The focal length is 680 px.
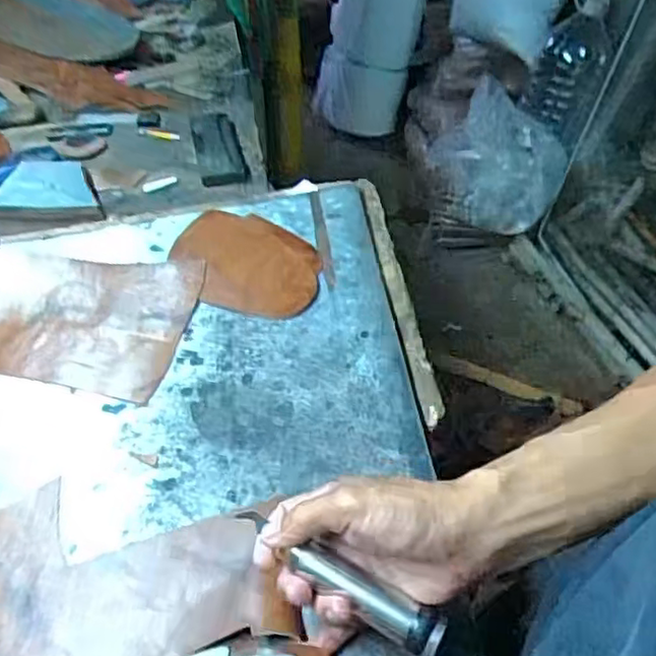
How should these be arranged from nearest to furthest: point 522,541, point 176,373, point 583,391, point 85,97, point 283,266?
point 522,541 → point 176,373 → point 283,266 → point 85,97 → point 583,391

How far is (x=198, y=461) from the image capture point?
1.733ft

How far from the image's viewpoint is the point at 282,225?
2.283 ft

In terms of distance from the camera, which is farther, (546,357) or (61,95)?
(546,357)

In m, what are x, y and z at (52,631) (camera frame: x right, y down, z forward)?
(-0.178, 0.196, 0.441)

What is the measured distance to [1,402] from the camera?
22.74 inches

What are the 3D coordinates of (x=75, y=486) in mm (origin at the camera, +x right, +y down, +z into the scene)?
(-193, 122, 522)

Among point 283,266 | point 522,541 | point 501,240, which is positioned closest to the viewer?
point 522,541

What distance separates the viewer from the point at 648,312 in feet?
5.86

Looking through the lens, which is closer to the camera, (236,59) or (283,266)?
(283,266)

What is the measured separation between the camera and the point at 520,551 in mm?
375

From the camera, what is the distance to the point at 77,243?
2.320 feet

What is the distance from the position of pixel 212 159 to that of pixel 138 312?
269 millimetres

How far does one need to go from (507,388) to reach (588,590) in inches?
54.09

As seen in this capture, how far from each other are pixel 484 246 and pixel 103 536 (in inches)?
62.83

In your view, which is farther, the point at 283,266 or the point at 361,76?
the point at 361,76

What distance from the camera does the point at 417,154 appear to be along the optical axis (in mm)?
2222

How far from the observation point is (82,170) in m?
0.79

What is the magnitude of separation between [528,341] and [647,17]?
2.696 feet

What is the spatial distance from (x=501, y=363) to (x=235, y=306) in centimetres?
124.2

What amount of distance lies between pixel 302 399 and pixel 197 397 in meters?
0.09

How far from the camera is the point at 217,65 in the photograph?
103.8cm

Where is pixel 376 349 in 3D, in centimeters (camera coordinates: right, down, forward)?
(4.1, 1.9, 58.3)
